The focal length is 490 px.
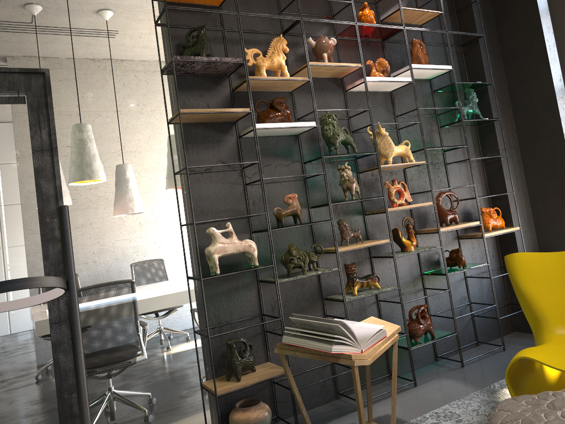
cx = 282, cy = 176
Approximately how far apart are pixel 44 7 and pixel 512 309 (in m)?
4.51

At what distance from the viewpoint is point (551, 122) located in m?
4.35

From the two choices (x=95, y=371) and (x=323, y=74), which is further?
(x=323, y=74)

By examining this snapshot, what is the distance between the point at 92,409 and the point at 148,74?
6.82 ft

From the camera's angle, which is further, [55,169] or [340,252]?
[340,252]

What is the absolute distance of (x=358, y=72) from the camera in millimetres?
4060

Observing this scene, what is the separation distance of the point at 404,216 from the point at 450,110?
1188mm

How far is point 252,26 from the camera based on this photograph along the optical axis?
3.63m

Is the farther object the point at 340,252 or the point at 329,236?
the point at 329,236

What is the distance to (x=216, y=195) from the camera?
10.8 ft

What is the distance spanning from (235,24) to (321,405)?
280 cm

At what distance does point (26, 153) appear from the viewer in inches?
113

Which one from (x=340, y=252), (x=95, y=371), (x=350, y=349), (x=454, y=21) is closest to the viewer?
(x=350, y=349)

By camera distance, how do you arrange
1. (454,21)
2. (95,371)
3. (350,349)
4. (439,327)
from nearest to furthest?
(350,349), (95,371), (439,327), (454,21)

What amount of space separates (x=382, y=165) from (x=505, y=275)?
1.87 meters

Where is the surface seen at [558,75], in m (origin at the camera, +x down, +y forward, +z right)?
(-0.90, 4.36, 2.47)

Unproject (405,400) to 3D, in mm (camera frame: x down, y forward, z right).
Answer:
(1520, 3314, 834)

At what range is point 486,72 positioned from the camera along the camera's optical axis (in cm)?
457

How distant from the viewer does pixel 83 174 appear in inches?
117

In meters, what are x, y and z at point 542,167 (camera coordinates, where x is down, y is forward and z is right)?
(-0.08, 4.46, 2.38)

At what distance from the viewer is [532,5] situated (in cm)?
441

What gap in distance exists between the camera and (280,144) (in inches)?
141

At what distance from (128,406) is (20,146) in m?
1.66
